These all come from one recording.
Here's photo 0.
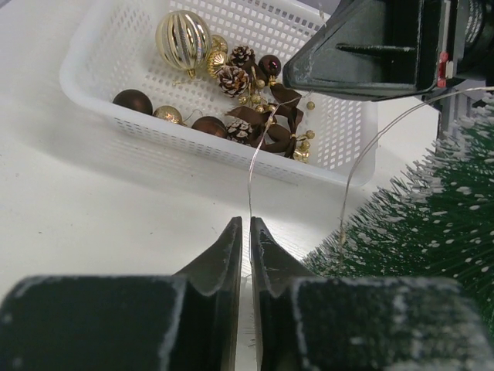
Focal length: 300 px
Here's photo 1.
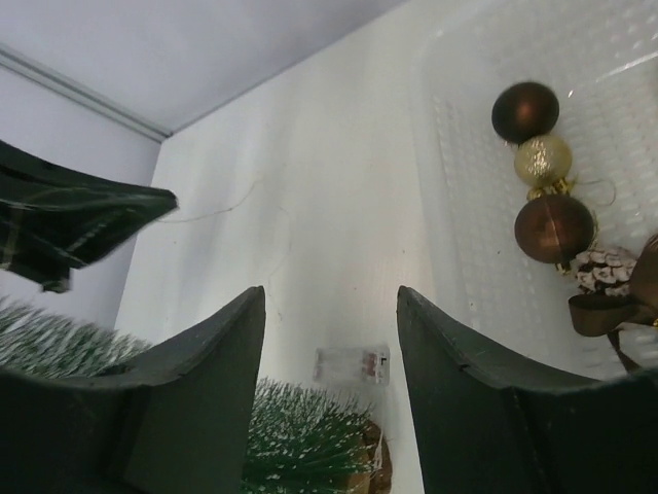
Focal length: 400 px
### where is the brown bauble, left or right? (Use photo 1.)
right

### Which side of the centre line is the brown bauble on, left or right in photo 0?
left

